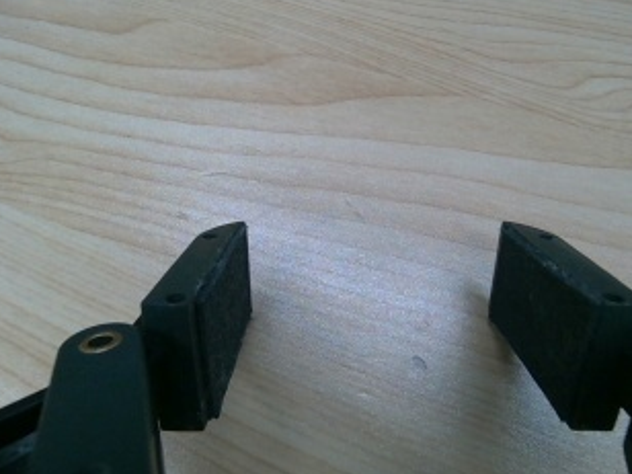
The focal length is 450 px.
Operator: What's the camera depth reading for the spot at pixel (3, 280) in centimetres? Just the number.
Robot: 11.7
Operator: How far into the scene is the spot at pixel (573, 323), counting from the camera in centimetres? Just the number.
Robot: 6.9
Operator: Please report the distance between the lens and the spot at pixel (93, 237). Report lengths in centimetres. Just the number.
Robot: 12.3
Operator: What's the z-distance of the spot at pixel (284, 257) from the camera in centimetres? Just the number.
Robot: 11.8
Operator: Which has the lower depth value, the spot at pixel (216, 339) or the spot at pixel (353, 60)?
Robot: spot at pixel (216, 339)
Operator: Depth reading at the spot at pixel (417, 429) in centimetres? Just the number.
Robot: 9.7
